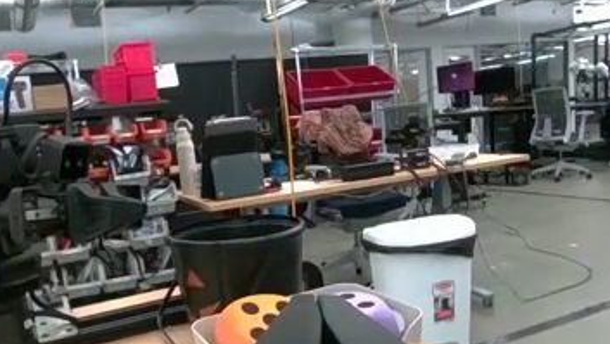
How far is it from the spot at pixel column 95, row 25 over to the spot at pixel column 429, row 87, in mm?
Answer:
3238 millimeters.
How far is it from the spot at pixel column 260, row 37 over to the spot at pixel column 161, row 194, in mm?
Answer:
3495 millimeters.
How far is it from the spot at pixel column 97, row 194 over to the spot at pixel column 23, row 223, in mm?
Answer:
85 millimeters.
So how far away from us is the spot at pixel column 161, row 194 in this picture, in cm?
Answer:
230.8 centimeters.
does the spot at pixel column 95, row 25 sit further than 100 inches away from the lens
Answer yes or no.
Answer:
Yes.
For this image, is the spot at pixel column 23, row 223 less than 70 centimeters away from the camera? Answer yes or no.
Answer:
Yes.
